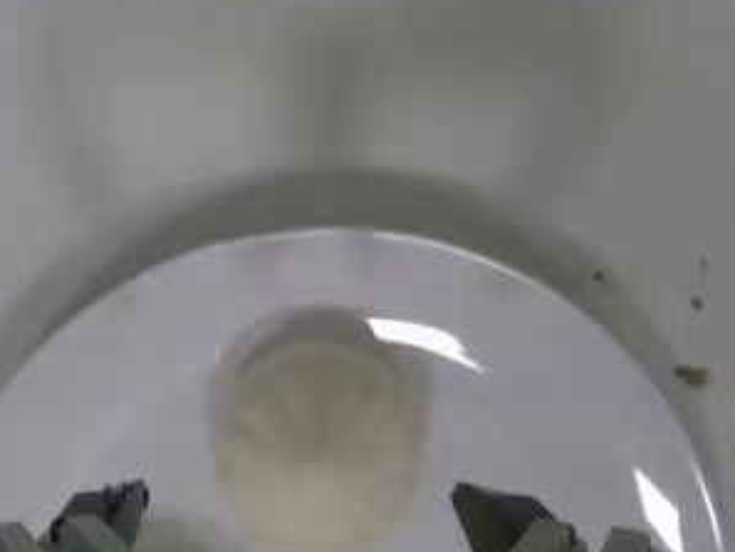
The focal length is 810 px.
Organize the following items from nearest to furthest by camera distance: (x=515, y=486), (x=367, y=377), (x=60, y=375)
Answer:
(x=60, y=375) < (x=367, y=377) < (x=515, y=486)

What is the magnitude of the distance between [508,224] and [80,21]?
0.626 ft

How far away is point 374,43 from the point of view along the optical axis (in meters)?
0.333

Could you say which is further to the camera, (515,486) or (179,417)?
(515,486)

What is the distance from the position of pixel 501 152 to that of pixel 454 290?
0.066 m

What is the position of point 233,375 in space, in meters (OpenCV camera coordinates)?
(-0.053, 0.039, 0.312)

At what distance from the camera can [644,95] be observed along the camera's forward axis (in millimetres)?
354

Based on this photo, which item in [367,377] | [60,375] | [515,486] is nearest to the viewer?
[60,375]

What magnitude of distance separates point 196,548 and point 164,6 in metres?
0.216

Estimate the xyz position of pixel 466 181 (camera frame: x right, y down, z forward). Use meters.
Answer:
(0.039, -0.038, 0.340)

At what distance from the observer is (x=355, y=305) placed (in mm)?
315

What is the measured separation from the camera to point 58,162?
1.019 ft

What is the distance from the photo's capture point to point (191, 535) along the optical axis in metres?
0.314

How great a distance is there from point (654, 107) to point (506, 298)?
108mm

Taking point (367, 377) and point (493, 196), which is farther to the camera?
point (493, 196)

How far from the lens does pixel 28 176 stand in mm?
308

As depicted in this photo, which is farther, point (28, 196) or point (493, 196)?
point (493, 196)

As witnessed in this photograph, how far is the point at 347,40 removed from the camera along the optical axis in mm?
332

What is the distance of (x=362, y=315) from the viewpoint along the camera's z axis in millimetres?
317

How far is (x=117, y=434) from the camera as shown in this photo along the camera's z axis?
30.4cm

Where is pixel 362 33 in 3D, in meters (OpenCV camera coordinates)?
(-0.003, -0.097, 0.333)

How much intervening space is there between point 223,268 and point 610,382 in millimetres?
157

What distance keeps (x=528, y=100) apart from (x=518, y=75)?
0.011 metres
